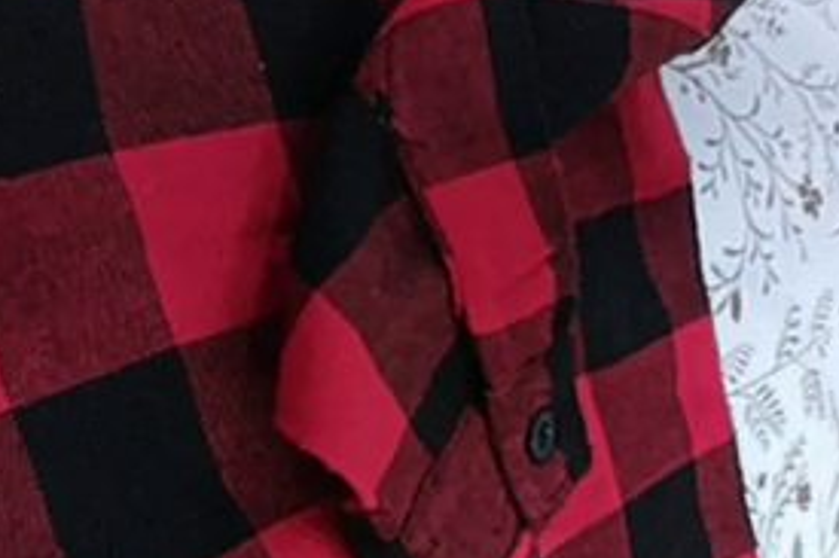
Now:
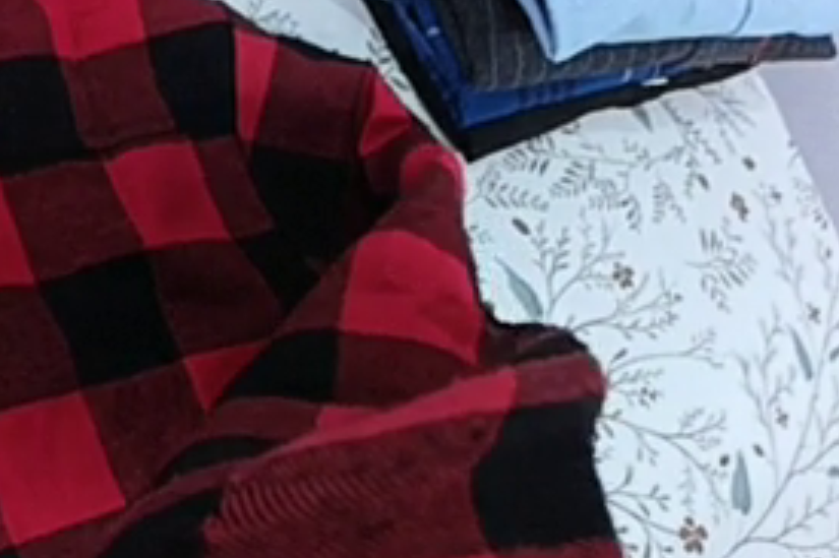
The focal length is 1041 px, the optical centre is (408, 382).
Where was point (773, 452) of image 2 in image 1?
out of view
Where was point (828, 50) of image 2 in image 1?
out of view
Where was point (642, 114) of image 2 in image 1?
out of view
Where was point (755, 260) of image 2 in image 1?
out of view
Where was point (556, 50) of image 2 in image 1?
out of view
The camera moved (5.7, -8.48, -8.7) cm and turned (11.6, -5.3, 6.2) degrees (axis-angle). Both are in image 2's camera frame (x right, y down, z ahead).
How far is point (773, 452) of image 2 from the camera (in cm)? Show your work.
In image 1: out of view, so can't triangulate
Depth by eye ≈ 51.9 cm
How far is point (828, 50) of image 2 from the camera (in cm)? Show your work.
In image 1: out of view, so can't triangulate
Depth by eye ≈ 51.6 cm
